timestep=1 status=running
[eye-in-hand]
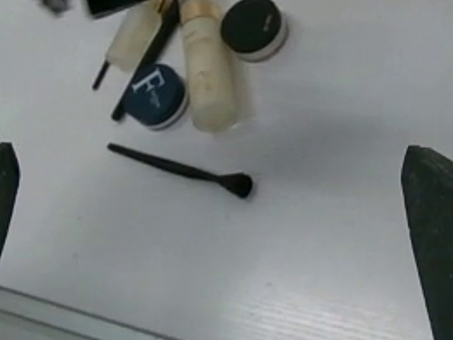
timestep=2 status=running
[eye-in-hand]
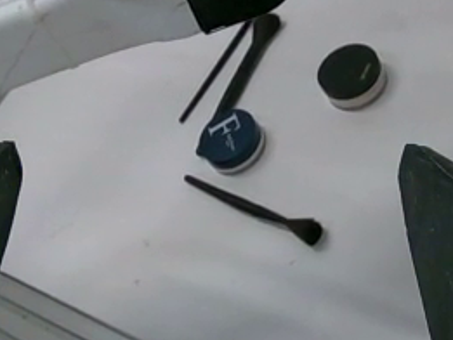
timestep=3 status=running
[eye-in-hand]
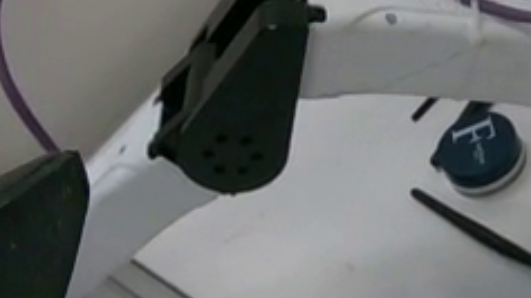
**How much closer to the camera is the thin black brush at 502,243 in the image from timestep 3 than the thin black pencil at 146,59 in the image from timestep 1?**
11.9 centimeters

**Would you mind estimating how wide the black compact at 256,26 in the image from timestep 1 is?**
6.0 centimeters

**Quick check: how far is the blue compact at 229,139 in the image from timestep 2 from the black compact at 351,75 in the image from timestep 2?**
13.3 centimeters

